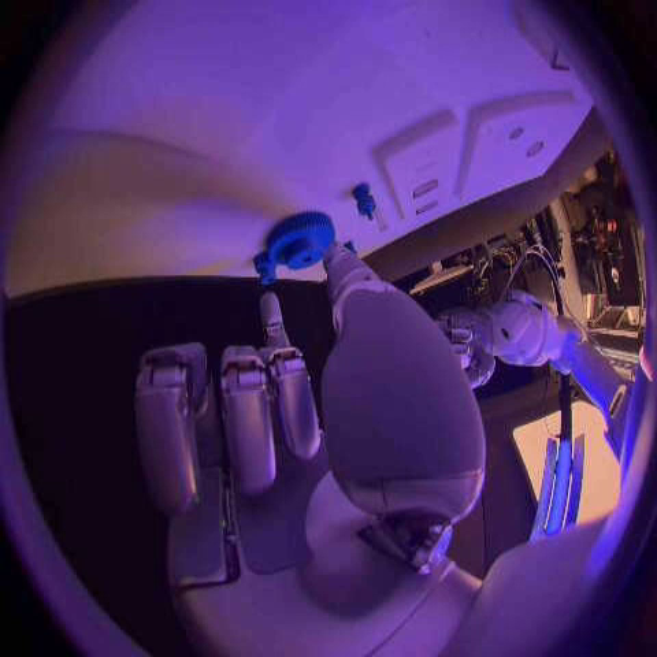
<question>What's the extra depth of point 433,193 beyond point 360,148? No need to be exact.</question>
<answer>Roughly 49 millimetres.</answer>
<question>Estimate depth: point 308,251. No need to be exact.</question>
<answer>Roughly 147 millimetres.</answer>
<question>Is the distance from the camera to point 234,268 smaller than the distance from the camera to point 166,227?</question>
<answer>No.</answer>
